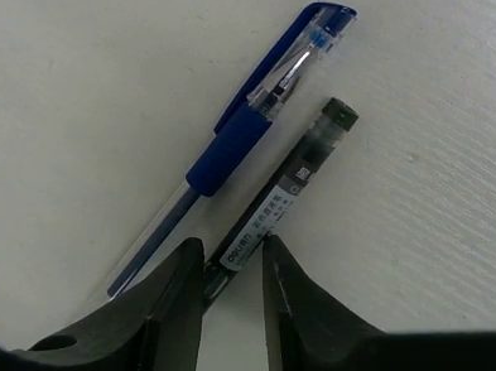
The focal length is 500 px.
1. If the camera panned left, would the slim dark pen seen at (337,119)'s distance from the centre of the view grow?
Yes
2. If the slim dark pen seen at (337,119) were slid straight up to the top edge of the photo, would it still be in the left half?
No
